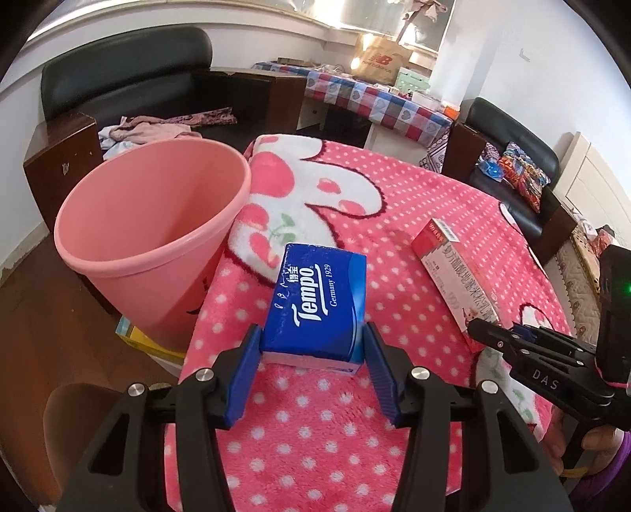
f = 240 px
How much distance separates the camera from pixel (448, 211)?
about 13.2 in
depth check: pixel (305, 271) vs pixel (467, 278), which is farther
pixel (467, 278)
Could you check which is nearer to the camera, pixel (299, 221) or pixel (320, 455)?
pixel (320, 455)
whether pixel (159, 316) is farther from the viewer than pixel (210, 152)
no
